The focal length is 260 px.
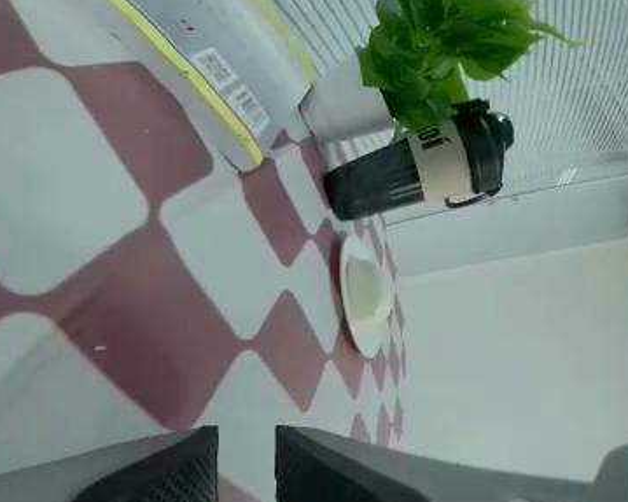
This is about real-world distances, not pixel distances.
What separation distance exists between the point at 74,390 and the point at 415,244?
1.61 m

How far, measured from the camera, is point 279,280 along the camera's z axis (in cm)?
18.5

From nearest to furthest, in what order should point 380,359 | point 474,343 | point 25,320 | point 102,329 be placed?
point 25,320 < point 102,329 < point 380,359 < point 474,343

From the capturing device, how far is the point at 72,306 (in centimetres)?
6.6

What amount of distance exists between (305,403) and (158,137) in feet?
0.65

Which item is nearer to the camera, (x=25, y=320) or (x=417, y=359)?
(x=25, y=320)

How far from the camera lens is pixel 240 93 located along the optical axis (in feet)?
0.55

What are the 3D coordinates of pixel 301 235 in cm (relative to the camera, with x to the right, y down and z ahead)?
(-1.0, -1.4, 23.5)

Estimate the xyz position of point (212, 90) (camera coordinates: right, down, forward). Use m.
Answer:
(-0.056, -0.101, 0.146)

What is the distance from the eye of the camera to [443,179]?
269mm

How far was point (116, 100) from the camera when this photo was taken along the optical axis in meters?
0.10

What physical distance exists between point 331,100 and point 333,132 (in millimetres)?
39

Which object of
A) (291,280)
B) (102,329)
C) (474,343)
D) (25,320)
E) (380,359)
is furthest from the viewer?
(474,343)

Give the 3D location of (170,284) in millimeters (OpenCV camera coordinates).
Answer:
(-64, 14, 107)

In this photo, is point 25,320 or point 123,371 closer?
point 25,320

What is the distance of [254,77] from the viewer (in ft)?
0.63

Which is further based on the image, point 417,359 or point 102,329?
point 417,359

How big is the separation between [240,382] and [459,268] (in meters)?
2.34

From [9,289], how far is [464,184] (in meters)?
0.34

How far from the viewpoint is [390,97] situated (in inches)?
11.11

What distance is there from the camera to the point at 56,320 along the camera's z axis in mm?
60

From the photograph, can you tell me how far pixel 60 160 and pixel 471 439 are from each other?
2.79 m

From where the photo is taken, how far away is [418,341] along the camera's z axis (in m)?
2.22
